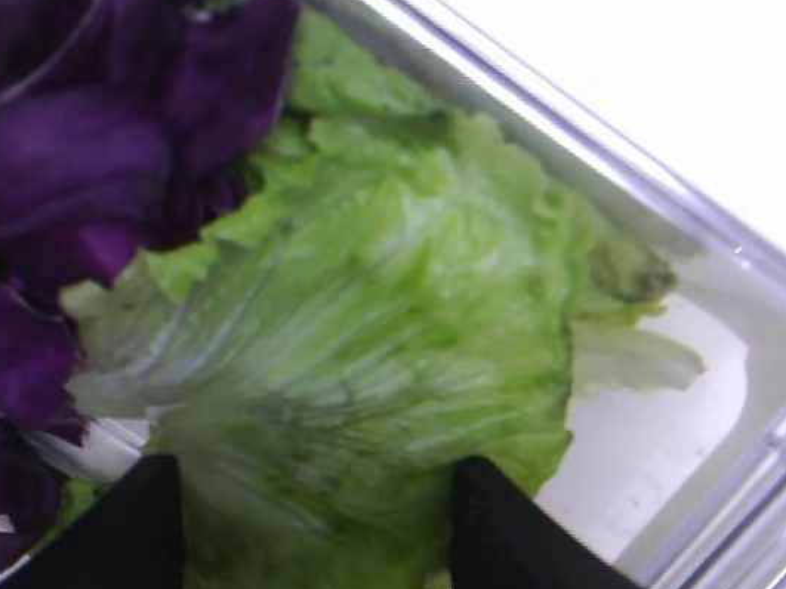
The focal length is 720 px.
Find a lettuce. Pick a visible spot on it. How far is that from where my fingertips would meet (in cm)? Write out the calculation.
Where the fingertips would meet: at (318, 513), depth ≈ 11.9 cm
Lettuce: at (391, 349), depth ≈ 11.4 cm
Ahead = object depth - fingertip depth = 11.4 - 11.9 = -0.5 cm
Right of the fingertips ≈ 1.2 cm
Down from the fingertips ≈ -2.7 cm
Distance = sqrt(ahead^2 + right^2 + down^2) = sqrt((-0.5)^2 + 1.2^2 + (-2.7)^2) = 3.0 cm
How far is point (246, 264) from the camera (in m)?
0.111
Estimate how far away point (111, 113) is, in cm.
10.3
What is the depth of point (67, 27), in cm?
9.8
